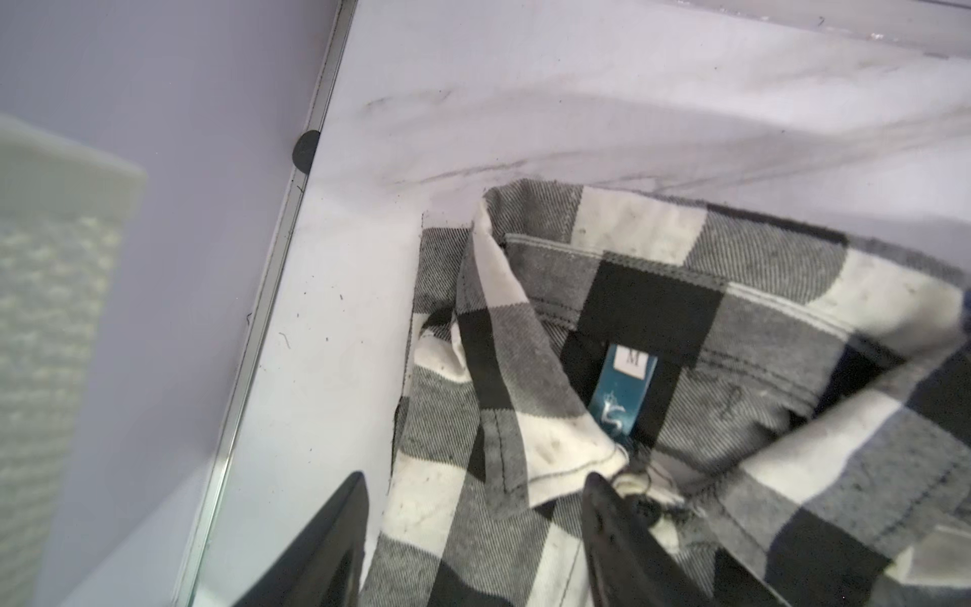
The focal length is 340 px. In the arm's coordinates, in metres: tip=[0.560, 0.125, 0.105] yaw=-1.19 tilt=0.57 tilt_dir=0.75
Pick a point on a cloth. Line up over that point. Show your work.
Cloth: pixel (804, 424)
Going straight down, the gripper lands at: (498, 448)
Offset right in the image: about 0.098 m
Offset up in the image: about 0.014 m
Image right, in the arm's axes = (cos(yaw), sin(yaw)) = (cos(-1.19), sin(-1.19)) = (0.372, -0.928)
Image up, in the arm's axes = (-sin(yaw), cos(yaw)) = (0.928, 0.372)
Move = offset right * image right + offset up * image up = 0.098 * (0.372, -0.928) + 0.014 * (0.928, 0.372) = (0.049, -0.086) m
Target = tip + move = (0.560, 0.125) + (0.049, -0.086) = (0.609, 0.039) m
Length of the move = sqrt(0.049^2 + (-0.086)^2) = 0.099 m
Lined up before the move (within 0.02 m)? 0.099 >= 0.02, so no
